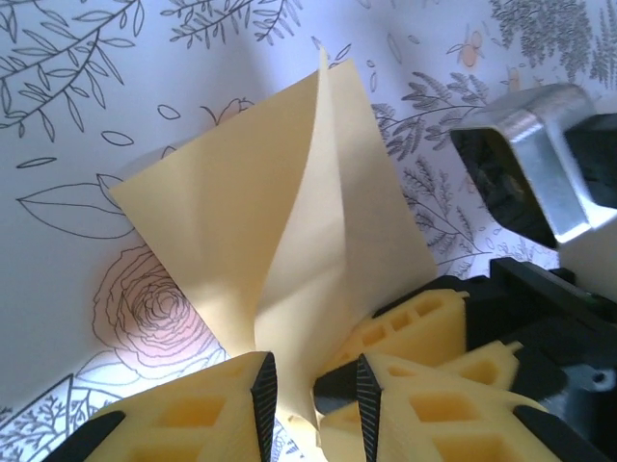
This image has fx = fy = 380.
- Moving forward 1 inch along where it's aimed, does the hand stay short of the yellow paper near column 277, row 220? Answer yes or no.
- yes
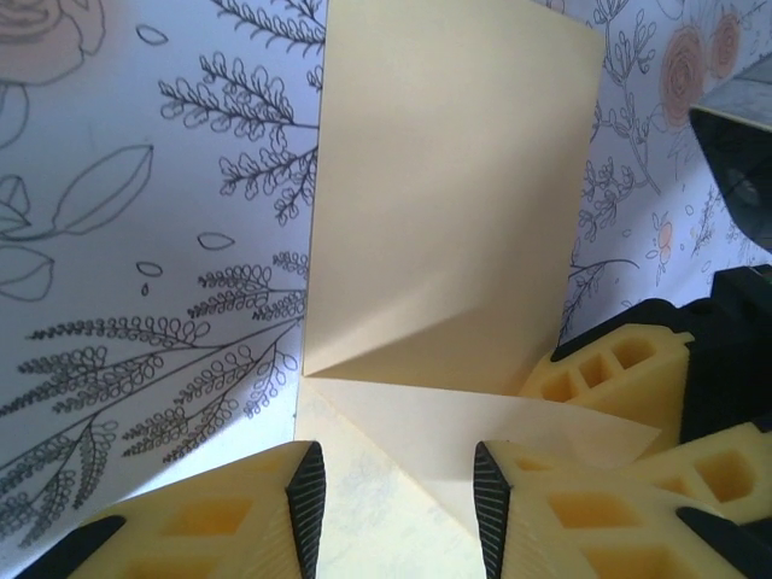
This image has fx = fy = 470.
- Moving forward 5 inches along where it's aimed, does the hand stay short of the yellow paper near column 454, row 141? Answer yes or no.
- no
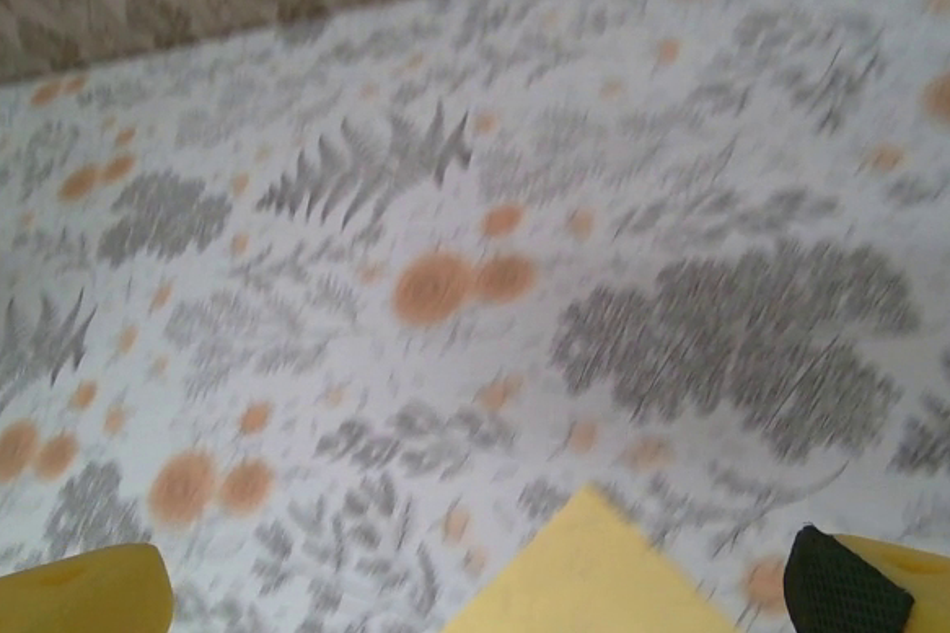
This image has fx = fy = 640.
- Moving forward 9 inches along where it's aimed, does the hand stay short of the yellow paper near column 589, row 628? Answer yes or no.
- no
